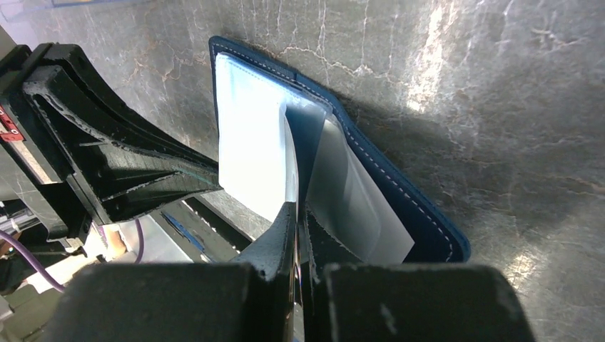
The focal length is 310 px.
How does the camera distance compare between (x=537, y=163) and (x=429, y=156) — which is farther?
(x=429, y=156)

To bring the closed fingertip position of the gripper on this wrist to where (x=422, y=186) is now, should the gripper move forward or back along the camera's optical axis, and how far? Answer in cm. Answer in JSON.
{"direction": "back", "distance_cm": 3.0}

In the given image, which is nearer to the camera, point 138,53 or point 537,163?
point 537,163

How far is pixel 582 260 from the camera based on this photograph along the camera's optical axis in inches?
3.61

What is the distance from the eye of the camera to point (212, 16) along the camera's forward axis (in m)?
0.165

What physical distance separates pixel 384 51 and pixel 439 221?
66mm

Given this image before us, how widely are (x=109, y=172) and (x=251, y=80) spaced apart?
0.353 ft

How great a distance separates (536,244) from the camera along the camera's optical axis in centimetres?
9.9

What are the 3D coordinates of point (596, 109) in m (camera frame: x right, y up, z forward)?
(0.073, 0.016, 0.075)

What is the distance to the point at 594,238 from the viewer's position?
0.286 feet

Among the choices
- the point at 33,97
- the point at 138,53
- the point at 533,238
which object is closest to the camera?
the point at 533,238

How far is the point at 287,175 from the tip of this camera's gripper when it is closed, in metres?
0.024

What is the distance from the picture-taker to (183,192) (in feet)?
0.708

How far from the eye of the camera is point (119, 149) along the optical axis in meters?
0.178

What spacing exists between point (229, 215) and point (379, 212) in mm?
169

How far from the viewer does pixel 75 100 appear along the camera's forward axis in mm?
151

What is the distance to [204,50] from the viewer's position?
184mm

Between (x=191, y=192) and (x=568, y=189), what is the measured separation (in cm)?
20.2

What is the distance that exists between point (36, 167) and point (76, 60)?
5.9cm

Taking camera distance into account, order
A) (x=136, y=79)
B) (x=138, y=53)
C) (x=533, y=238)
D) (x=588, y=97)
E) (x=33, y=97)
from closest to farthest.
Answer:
1. (x=588, y=97)
2. (x=533, y=238)
3. (x=33, y=97)
4. (x=138, y=53)
5. (x=136, y=79)

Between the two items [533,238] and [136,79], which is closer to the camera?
[533,238]

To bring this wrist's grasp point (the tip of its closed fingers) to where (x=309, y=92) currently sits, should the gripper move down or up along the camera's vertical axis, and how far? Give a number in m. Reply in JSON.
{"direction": "up", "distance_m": 0.053}

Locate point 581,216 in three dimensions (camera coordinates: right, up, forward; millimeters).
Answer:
(80, -13, 87)

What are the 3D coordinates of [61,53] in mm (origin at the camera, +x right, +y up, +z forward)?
(-123, 61, 157)

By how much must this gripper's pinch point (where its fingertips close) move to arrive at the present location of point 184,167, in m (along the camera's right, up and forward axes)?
(-0.075, 0.020, 0.051)

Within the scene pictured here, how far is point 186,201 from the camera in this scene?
33.4cm

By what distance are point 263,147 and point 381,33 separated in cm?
9.0
